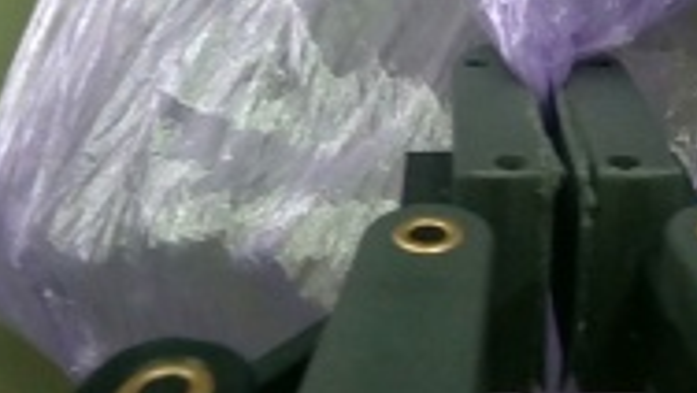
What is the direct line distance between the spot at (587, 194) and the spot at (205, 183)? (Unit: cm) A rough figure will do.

About 6 cm.

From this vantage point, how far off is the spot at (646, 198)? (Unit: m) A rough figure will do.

Estimated at 0.08 m.

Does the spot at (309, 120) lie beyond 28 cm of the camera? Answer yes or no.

No.

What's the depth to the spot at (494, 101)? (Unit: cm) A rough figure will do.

Around 9 cm.

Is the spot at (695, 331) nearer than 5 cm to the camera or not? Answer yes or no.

No.

